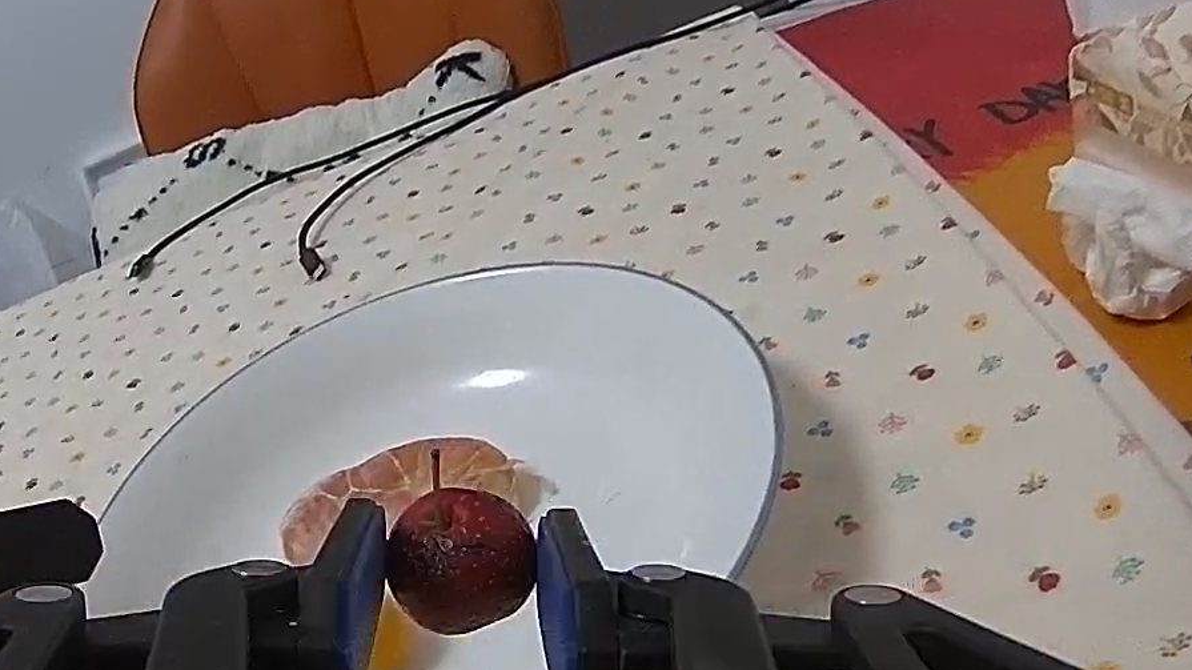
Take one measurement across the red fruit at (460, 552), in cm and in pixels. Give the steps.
Physical size ≈ 2.0 cm
Opposite edges: (460, 488), (460, 633)
Size in pixels = 633 − 488 = 145 px
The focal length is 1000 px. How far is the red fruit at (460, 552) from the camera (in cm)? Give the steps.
Depth = focal length × physical size ÷ size in pixels = 1000 × 2.0 ÷ 145 = 13.8 cm
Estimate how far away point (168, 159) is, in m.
0.98
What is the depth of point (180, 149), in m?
1.01
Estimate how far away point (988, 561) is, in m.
0.21
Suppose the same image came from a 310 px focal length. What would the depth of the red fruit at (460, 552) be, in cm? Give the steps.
Depth = focal length × physical size ÷ size in pixels = 310 × 2.0 ÷ 145 = 4.3 cm
